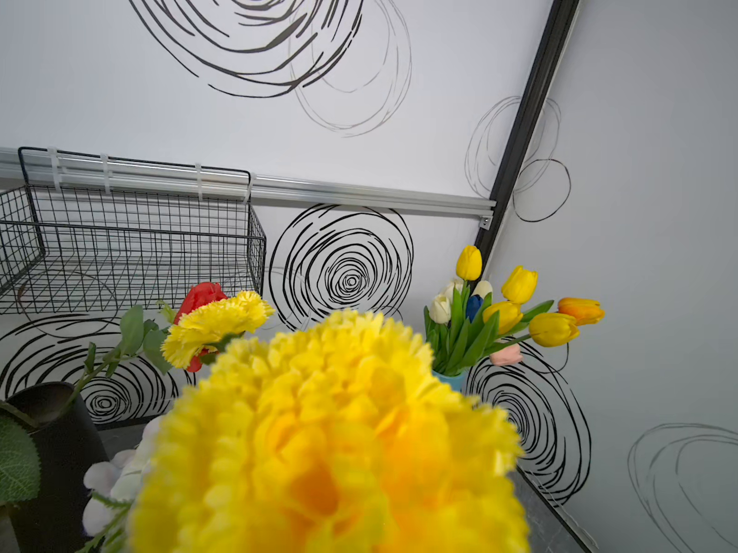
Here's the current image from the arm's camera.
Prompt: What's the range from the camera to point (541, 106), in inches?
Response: 25.4 inches

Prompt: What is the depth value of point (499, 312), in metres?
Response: 0.387 metres

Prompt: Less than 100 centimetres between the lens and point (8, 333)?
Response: yes

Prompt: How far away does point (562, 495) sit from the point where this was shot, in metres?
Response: 0.609 metres

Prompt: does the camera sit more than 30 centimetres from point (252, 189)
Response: yes

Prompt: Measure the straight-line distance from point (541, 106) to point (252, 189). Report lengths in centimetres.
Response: 58.2 centimetres

